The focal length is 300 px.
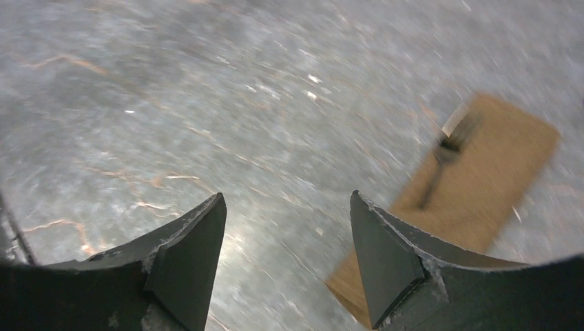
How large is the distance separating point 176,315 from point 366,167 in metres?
0.253

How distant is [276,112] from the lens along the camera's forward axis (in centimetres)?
34.5

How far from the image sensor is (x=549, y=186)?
0.287 meters

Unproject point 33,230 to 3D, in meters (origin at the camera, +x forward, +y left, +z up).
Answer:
(0.306, 0.267, -0.066)

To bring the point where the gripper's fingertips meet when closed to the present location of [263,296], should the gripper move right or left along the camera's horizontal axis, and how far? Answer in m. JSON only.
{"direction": "left", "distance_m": 0.023}

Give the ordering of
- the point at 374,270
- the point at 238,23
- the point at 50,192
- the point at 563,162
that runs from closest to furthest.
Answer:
the point at 374,270 → the point at 563,162 → the point at 50,192 → the point at 238,23

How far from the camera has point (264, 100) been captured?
35.3cm

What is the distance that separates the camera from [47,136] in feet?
1.163

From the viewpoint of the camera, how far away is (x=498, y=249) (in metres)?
0.267

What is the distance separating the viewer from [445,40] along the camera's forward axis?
1.218 ft

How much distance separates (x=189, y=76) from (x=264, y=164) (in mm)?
161

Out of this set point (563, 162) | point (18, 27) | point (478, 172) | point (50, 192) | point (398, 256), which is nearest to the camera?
point (398, 256)

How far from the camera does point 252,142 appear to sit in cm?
33.0

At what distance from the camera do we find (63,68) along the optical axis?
15.67 inches

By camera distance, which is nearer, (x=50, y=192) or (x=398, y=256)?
(x=398, y=256)

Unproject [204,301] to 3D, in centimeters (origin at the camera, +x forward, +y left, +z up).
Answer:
(11.4, 3.3, -5.2)

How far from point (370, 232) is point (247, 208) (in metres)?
0.201

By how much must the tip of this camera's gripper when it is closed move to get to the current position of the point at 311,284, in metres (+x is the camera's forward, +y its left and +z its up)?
(0.117, -0.020, -0.089)

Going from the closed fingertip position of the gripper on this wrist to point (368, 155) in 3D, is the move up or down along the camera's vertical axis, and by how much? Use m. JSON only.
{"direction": "up", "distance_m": 0.028}

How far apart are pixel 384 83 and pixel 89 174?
0.353 m

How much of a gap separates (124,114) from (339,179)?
10.53 inches

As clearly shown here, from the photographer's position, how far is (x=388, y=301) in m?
0.092

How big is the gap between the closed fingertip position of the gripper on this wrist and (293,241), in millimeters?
144

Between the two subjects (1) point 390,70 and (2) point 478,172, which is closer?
(2) point 478,172

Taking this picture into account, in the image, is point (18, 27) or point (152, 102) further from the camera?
point (18, 27)

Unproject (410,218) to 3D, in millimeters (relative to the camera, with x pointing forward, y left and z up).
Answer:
(257, -103, -45)

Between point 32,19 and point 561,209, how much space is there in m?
0.714
